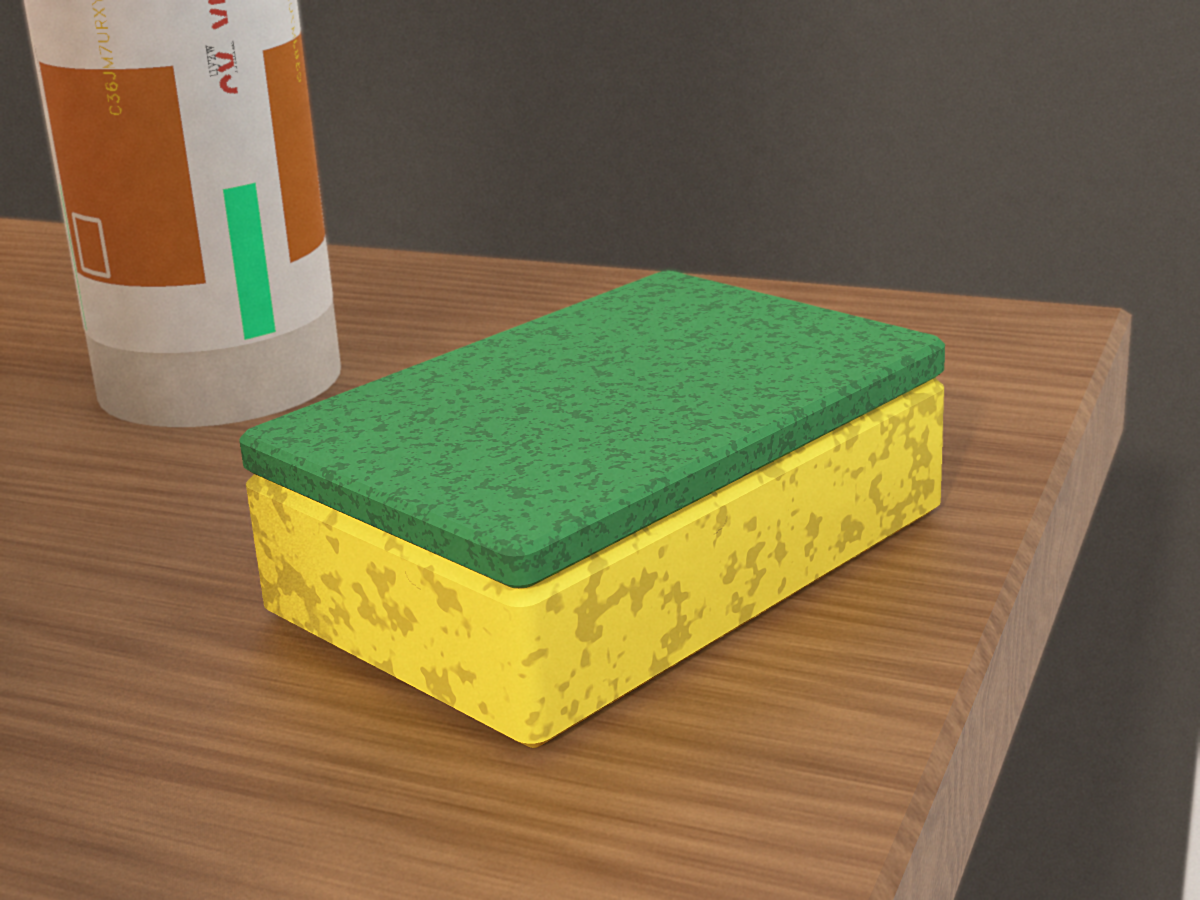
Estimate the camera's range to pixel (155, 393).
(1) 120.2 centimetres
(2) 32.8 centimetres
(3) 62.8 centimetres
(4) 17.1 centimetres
2
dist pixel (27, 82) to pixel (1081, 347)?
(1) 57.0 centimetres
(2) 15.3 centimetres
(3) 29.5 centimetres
1
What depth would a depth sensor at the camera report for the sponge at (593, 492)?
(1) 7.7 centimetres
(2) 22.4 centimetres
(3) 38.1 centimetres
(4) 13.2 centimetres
2
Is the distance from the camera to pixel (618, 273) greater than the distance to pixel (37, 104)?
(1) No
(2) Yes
1
